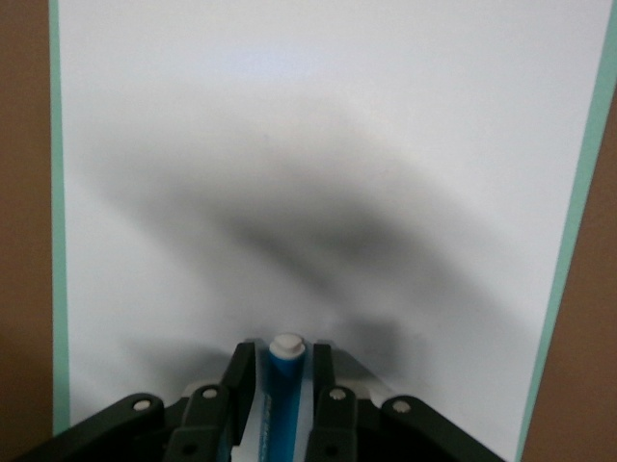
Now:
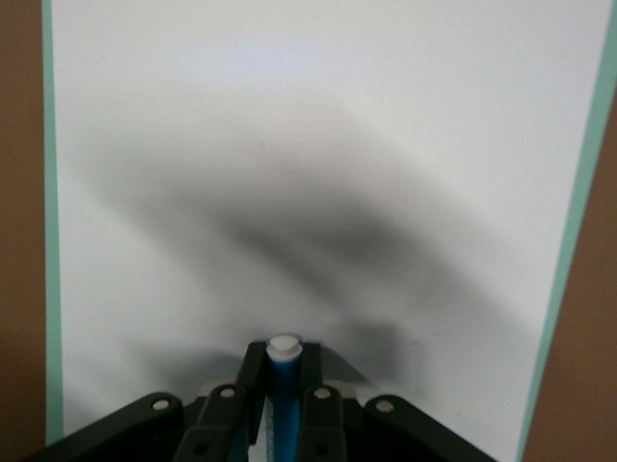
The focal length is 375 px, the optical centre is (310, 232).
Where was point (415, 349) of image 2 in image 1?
[417, 345]
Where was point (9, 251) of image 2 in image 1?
[15, 249]
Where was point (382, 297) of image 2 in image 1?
[384, 293]
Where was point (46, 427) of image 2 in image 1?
[53, 421]
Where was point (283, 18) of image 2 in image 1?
[285, 17]
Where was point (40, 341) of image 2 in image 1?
[47, 338]
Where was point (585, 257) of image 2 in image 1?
[587, 252]
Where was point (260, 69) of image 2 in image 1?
[262, 68]
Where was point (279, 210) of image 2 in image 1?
[281, 207]
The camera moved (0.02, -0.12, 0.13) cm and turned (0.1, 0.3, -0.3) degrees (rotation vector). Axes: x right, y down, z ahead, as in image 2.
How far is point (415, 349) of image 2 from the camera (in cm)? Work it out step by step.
Match in image 1: (417, 345)
Lens distortion: small
Corrected for the turn = (417, 345) rotated by (-0.1, -0.3, 0.3) degrees = (414, 346)
Disparity in y = 346 − 349 = -3 px, too small to triangulate
Estimated depth ≈ 16.1 cm
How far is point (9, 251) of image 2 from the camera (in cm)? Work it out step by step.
Match in image 1: (15, 249)
Lens distortion: small
Corrected for the turn = (15, 249) rotated by (-0.1, -0.3, 0.3) degrees = (12, 248)
Disparity in x = 12 − 9 = 3 px, too small to triangulate
Estimated depth ≈ 16.6 cm
